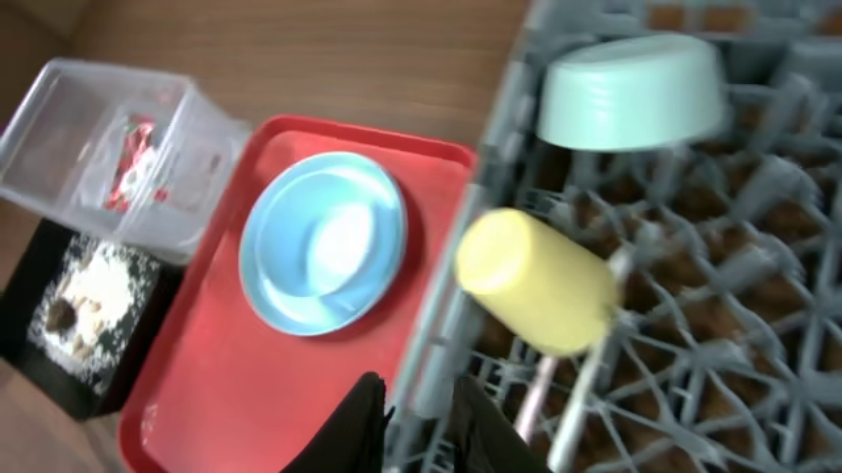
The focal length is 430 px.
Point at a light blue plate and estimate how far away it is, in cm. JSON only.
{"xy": [322, 245], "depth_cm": 42.9}
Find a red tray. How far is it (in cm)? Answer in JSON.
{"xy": [241, 386], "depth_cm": 41.9}
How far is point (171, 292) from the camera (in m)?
0.470
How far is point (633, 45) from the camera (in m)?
0.275
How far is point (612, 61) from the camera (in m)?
0.258
